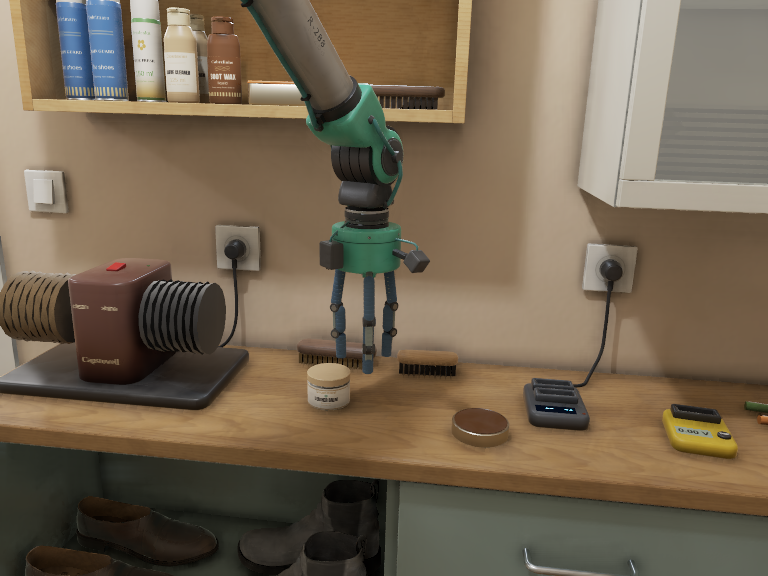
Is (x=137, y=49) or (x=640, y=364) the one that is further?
(x=640, y=364)

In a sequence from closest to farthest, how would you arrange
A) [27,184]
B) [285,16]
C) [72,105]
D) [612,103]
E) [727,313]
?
[285,16]
[612,103]
[72,105]
[727,313]
[27,184]

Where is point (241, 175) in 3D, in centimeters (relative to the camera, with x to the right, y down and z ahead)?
(-26.2, -20.7, 110.8)

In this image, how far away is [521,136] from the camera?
3.376ft

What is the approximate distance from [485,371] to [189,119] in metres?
0.710

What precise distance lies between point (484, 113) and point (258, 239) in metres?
0.467

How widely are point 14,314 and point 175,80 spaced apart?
0.449 metres

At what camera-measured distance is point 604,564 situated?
0.823 meters

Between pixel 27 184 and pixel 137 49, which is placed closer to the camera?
pixel 137 49

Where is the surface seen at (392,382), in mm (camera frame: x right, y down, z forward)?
(15, 165, 1052)

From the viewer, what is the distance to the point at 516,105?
101.7 centimetres

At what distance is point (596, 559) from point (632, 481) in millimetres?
131

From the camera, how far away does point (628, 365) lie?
111.2cm

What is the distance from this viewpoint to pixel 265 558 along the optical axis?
1.139 m

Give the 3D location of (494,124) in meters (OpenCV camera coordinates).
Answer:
(0.189, -0.280, 1.029)

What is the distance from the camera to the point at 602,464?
0.817 metres

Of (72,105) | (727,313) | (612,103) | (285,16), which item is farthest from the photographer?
(727,313)

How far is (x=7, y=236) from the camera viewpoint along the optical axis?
3.942 ft

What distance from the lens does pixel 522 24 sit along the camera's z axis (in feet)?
3.224

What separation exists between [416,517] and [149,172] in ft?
2.557

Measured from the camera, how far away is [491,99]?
40.13 inches

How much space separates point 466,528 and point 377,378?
0.316 m

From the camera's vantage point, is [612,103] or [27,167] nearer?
[612,103]
